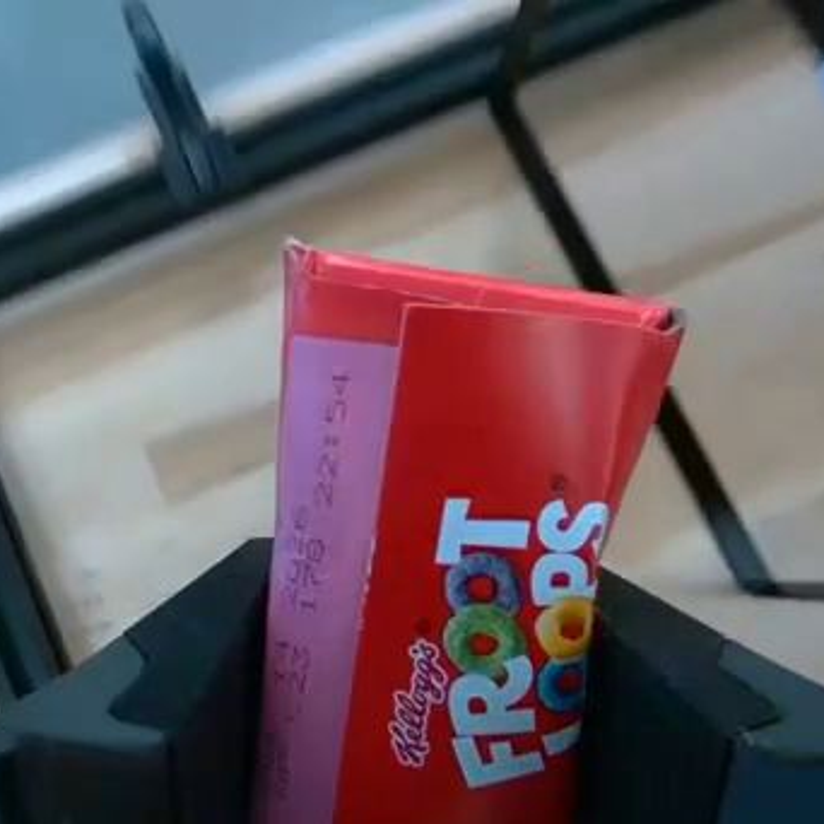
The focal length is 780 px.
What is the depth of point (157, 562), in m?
0.272
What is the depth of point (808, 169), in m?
0.293
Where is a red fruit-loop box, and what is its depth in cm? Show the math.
Position in the image: (473, 386)
Edge pixels: (273, 555), (593, 572)
Size in pixels = √((593 − 273)² + (572 − 555)²) = 320 px
True size ≈ 3.1 cm
Distance from the camera = focal length × true size / size in pixels = 780 × 3.1 / 320 = 7.6 cm
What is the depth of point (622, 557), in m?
0.270
